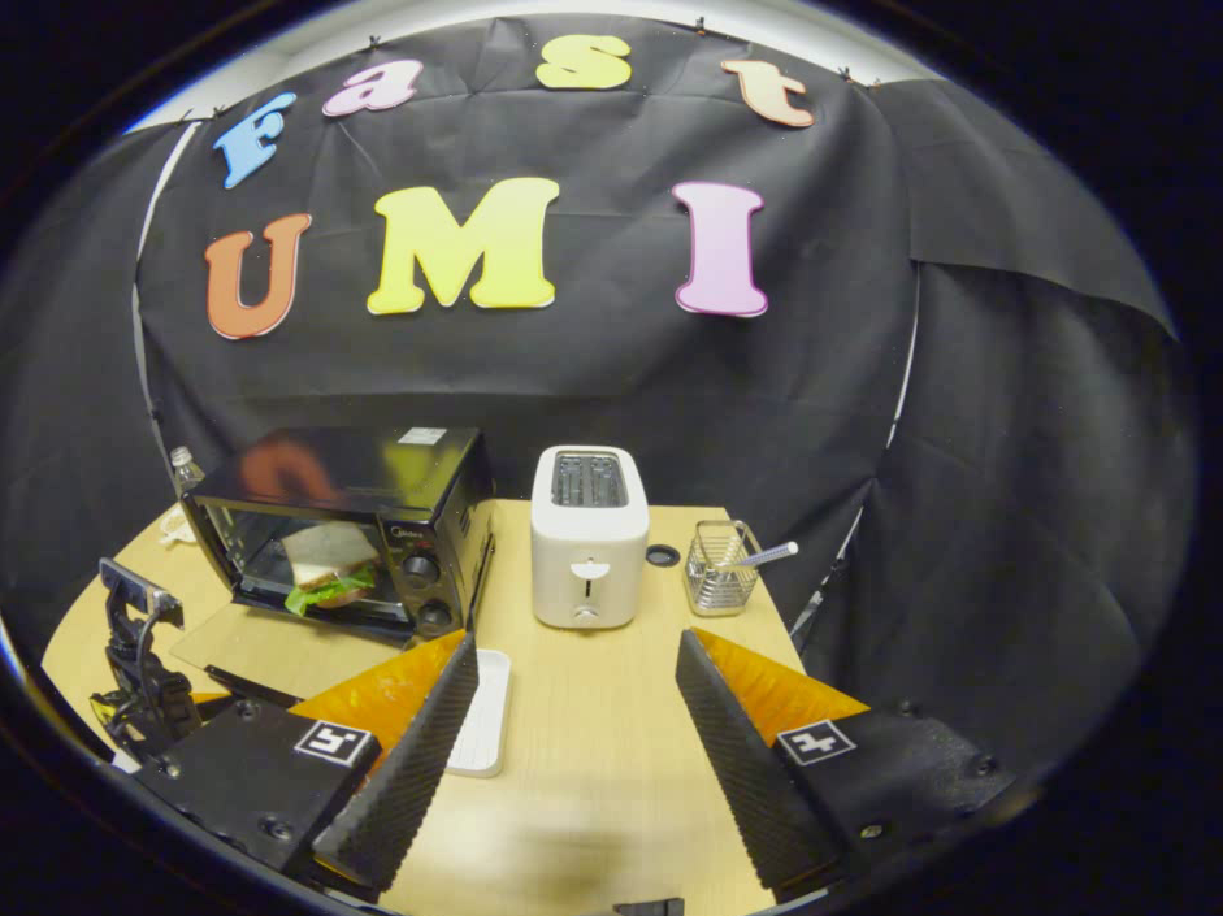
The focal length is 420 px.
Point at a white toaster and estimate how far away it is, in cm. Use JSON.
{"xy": [590, 515], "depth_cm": 40.0}
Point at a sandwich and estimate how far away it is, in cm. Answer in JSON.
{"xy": [330, 554], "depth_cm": 43.1}
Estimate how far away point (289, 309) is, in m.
0.66
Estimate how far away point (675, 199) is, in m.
0.56
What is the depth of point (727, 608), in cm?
44.0
